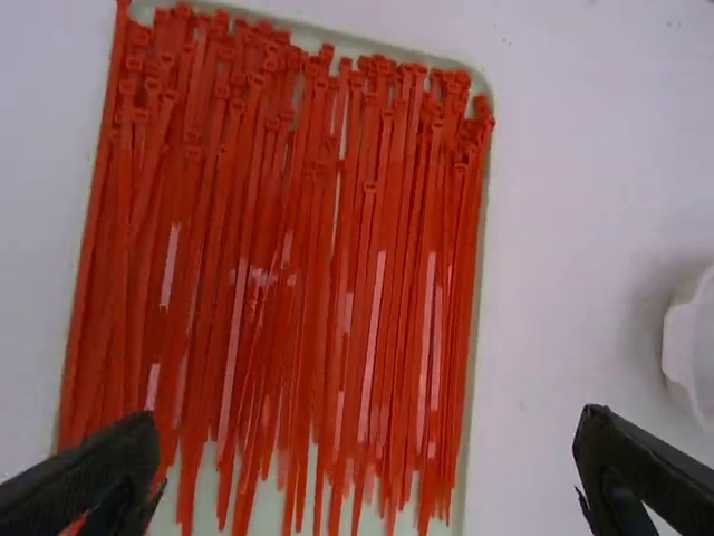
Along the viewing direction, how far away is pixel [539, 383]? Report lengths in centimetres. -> 33.7 cm
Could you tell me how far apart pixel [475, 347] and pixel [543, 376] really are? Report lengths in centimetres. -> 6.4 cm
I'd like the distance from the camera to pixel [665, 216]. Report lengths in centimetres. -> 37.7 cm
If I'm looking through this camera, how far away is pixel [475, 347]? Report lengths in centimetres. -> 32.5 cm
